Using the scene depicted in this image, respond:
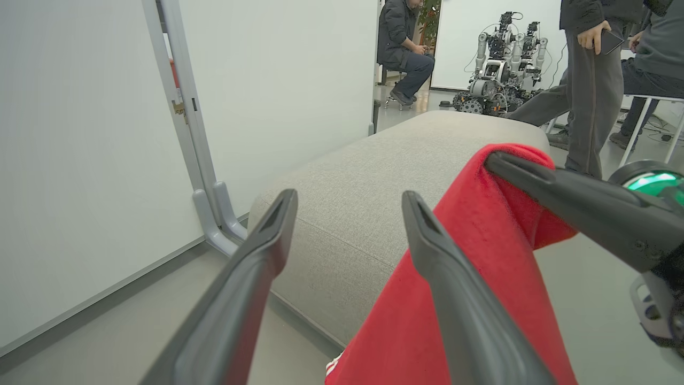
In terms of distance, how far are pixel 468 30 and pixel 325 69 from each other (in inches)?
124.41

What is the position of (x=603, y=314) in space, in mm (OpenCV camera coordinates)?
(707, 358, 676)

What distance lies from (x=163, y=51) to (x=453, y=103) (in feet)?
8.30

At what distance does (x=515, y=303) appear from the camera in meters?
0.12

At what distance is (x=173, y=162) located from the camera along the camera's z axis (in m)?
0.71

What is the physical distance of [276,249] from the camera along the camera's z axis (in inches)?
3.12

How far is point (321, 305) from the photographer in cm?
48.0

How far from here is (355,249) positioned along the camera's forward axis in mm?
431

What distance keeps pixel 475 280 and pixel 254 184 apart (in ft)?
3.14

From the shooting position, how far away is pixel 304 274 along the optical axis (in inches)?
19.24

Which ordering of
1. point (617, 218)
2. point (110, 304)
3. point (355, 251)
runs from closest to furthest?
1. point (617, 218)
2. point (355, 251)
3. point (110, 304)

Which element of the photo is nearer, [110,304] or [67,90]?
[67,90]

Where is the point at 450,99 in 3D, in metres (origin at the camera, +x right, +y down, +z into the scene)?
(1.361, -1.059, 3.325)

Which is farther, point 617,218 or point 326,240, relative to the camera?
point 326,240

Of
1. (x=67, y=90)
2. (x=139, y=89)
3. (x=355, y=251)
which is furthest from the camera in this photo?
(x=139, y=89)

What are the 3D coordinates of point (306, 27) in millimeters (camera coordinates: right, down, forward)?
(-132, -571, 958)

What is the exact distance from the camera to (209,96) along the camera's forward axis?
74.4 cm

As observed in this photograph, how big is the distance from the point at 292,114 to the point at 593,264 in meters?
1.17

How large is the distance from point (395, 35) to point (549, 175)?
2628 mm

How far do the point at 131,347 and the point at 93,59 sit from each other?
0.65 meters

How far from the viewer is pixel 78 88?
1.690 ft

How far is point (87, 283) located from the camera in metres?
0.61

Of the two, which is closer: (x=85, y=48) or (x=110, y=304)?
(x=85, y=48)
